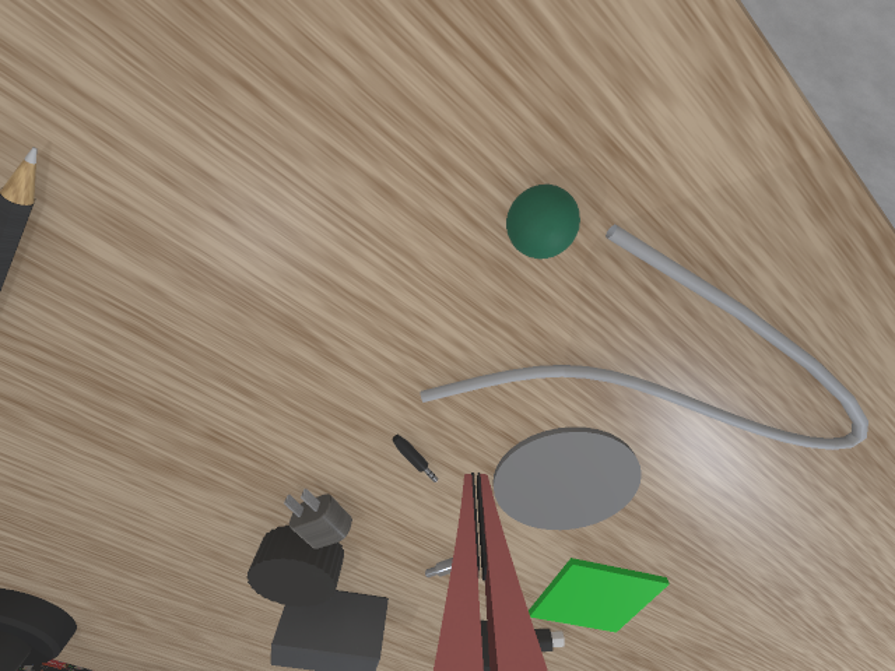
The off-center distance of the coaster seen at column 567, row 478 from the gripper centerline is 61 mm right.
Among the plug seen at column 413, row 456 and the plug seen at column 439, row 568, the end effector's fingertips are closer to the plug seen at column 413, row 456.
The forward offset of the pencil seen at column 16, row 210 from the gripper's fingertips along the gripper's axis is 60 mm.
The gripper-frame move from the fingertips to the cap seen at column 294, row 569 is 110 mm left, 143 mm down and 47 mm forward.
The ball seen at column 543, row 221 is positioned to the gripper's right.
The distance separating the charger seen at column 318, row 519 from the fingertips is 141 mm.
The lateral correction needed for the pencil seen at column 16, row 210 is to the left.
